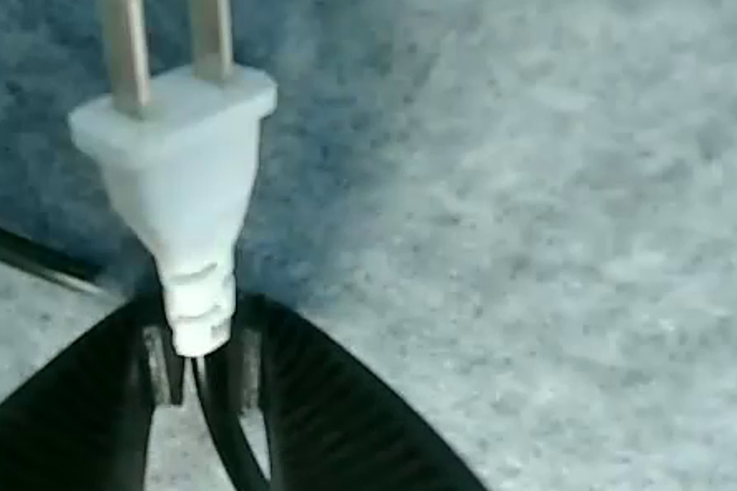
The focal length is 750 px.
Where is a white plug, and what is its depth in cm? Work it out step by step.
Position in the image: (171, 138)
Edge pixels: (71, 134), (255, 170)
Size in pixels = sqrt((255 - 71)^2 + (170 - 134)^2) = 187 px
True size ≈ 2.3 cm
Distance = focal length * true size / size in pixels = 750 * 2.3 / 187 = 9.2 cm
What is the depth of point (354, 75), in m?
0.095
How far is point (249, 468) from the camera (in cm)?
11.6
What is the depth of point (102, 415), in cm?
9.5
